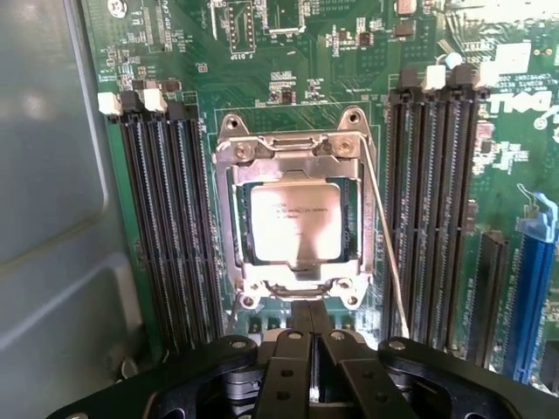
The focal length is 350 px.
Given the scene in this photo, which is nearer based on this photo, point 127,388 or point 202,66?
point 127,388

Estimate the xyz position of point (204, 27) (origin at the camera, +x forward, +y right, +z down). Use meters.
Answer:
(0.149, -0.032, -0.081)

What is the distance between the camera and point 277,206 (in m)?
0.163

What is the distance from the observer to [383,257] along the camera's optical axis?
0.563ft

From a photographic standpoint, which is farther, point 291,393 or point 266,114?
point 266,114

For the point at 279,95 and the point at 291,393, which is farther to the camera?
the point at 279,95

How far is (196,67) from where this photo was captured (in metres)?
0.154

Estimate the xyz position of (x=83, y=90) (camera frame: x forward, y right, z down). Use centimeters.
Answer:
(15.3, -8.8, -5.6)

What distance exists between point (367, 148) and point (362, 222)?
35mm

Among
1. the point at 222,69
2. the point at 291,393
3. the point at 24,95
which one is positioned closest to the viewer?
the point at 291,393

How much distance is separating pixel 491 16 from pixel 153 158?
0.521 feet

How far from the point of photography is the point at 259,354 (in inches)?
4.17

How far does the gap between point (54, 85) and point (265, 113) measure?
0.087 metres

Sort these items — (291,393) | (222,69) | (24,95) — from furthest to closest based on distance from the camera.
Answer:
(222,69)
(24,95)
(291,393)

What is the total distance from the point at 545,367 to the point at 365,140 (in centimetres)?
16.0

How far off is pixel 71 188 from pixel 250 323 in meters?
0.113

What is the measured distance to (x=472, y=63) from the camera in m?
0.145

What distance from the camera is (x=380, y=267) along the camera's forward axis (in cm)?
17.4

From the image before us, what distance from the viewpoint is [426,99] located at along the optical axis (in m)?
0.138

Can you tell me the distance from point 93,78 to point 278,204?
10.3cm

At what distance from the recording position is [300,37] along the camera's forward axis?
147mm

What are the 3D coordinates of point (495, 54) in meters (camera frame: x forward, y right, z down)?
(0.144, 0.092, -0.067)

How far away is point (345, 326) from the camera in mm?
187
